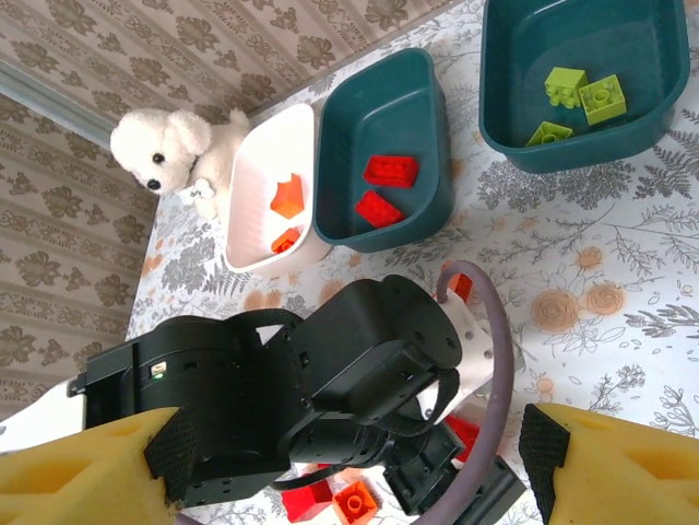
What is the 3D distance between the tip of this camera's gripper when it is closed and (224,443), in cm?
10.3

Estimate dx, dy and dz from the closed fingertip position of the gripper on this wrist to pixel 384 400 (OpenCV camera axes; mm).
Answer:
(14, 31, 111)

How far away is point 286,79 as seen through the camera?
77.6 centimetres

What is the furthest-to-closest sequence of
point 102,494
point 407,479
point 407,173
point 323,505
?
point 407,173, point 323,505, point 407,479, point 102,494

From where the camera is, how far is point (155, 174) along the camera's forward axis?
0.600m

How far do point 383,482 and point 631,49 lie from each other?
48.9cm

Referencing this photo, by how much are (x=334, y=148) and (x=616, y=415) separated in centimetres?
43.5

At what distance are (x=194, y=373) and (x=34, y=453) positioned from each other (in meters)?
0.123

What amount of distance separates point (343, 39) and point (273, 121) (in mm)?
193

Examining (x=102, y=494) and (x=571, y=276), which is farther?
(x=571, y=276)

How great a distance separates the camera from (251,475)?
7.17 inches

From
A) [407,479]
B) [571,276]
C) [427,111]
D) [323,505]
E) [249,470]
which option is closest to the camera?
[249,470]

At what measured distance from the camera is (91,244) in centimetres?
85.7

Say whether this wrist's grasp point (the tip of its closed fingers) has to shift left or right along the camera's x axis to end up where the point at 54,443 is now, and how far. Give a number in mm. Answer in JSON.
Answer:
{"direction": "left", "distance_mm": 52}

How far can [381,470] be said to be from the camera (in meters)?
0.422

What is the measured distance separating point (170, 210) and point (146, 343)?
29.48 inches

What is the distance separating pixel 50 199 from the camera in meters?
0.812

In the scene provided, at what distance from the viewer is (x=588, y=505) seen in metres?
0.069

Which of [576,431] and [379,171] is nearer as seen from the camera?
[576,431]

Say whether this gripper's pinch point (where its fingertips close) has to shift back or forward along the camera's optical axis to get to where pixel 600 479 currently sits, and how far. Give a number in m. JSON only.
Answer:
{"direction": "back", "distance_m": 0.027}

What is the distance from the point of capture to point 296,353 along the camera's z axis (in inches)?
8.30

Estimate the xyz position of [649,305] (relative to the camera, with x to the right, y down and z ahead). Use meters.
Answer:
(0.237, 0.035, 0.337)

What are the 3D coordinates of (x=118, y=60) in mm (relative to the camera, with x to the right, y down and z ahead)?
(-418, -359, 753)

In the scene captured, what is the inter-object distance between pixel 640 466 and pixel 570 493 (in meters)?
0.013

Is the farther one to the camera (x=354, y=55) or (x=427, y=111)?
(x=354, y=55)

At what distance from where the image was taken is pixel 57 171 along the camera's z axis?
830mm

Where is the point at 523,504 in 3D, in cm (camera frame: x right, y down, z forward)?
(13.8, 19.6, 34.1)
